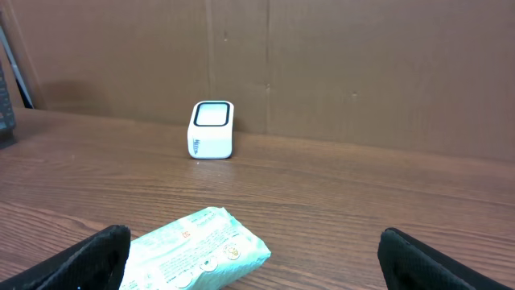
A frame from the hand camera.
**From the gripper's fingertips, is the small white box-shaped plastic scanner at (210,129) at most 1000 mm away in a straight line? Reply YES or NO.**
YES.

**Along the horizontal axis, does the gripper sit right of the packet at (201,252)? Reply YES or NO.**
YES.

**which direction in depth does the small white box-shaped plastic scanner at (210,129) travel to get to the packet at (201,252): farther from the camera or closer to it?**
Closer.

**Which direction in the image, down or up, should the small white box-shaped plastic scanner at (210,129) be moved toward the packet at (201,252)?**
Down.

